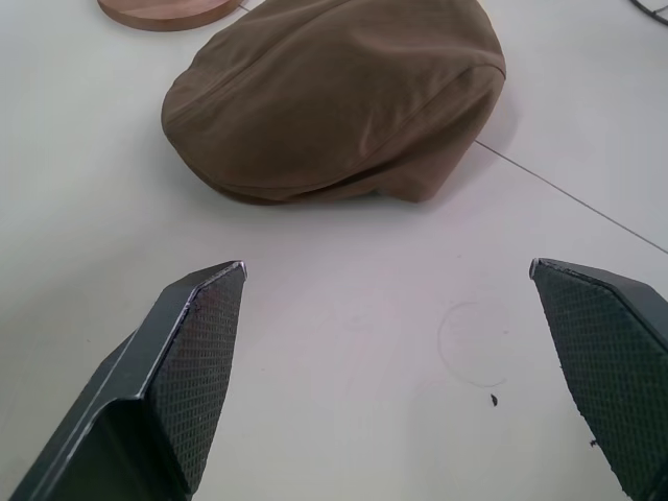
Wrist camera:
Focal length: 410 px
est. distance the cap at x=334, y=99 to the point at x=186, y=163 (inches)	4
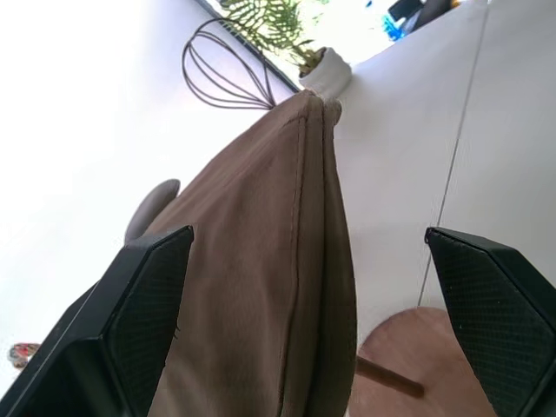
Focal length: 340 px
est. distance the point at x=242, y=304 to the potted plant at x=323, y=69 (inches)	26
